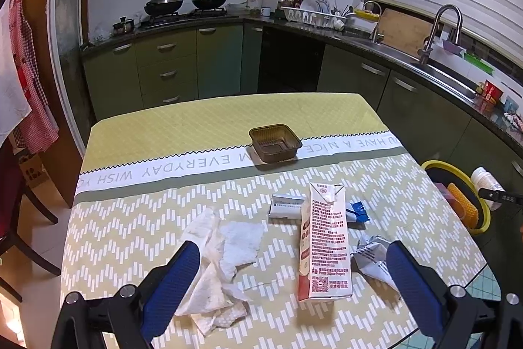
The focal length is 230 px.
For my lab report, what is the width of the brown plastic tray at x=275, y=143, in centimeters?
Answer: 7.5cm
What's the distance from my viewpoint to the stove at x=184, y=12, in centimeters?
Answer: 141.7cm
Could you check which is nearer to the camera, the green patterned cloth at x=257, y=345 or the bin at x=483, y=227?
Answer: the green patterned cloth
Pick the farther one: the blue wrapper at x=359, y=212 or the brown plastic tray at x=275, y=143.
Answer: the brown plastic tray
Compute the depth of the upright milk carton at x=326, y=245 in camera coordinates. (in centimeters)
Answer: 19.7cm
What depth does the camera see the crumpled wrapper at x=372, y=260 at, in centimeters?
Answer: 23.4cm
